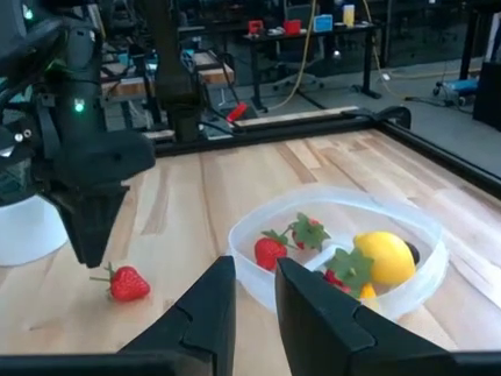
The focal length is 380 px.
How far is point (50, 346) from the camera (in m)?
0.317
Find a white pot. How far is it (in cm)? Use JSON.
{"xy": [19, 228], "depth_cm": 41.8}
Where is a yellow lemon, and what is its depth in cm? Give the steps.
Position in the image: (381, 245)
Edge pixels: (373, 262), (407, 245)
Apparent span = √((407 − 373)² + (262 − 245)²) = 38 px
Real span ≈ 3.3 cm
Depth = focal length × real span ÷ apparent span = 380 × 3.3 ÷ 38 = 33.0 cm
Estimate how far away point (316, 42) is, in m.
3.997
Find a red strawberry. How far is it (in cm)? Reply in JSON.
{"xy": [267, 248], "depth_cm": 36.5}
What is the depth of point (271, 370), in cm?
27.5
